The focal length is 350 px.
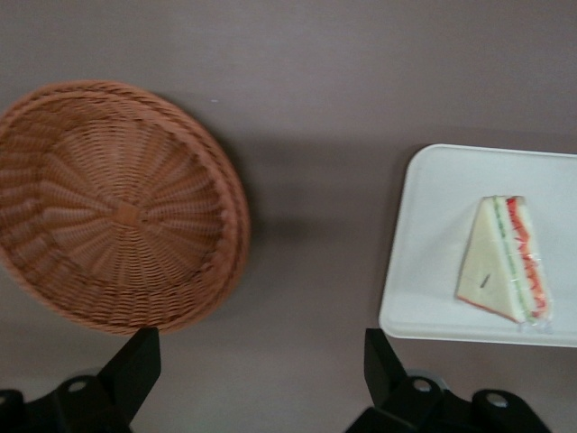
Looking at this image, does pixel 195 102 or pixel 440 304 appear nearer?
pixel 195 102

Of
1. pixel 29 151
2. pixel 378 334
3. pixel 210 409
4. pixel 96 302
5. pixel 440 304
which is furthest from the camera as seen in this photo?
pixel 210 409

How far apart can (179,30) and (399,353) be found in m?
0.497

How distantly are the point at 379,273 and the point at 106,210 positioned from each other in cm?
35.0

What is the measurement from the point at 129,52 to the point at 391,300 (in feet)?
1.419

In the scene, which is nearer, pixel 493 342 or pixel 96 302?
pixel 96 302

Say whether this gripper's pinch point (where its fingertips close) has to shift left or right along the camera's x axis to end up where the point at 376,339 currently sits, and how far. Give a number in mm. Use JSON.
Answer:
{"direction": "right", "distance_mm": 45}

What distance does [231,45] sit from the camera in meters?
0.366

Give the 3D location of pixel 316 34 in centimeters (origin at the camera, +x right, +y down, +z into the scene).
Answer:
(2.7, -19.5, 36.3)

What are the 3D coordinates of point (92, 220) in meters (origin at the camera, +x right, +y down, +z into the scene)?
(-0.242, -0.001, 0.423)

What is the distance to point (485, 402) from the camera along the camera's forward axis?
0.094 metres

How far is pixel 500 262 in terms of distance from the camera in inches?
15.68

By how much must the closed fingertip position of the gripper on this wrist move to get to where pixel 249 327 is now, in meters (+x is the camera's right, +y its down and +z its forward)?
(-0.046, 0.096, 0.325)

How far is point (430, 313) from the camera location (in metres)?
0.479

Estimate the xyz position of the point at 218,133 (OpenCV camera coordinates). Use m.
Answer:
(-0.082, -0.099, 0.397)

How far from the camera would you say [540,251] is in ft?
1.466

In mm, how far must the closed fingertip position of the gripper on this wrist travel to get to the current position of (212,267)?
276

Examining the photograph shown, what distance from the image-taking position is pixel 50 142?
0.383 m

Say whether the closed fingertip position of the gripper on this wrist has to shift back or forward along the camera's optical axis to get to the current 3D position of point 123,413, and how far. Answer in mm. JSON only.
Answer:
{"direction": "back", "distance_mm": 48}

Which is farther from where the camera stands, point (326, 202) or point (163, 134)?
point (326, 202)

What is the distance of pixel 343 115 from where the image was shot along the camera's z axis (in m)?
0.391

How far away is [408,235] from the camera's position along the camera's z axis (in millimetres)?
439

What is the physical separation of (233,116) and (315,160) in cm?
10.4

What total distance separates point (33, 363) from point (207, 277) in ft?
1.057

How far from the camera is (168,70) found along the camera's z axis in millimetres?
374

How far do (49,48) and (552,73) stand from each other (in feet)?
1.763

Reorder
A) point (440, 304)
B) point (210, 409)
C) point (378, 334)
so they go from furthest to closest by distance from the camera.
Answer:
point (210, 409) → point (440, 304) → point (378, 334)
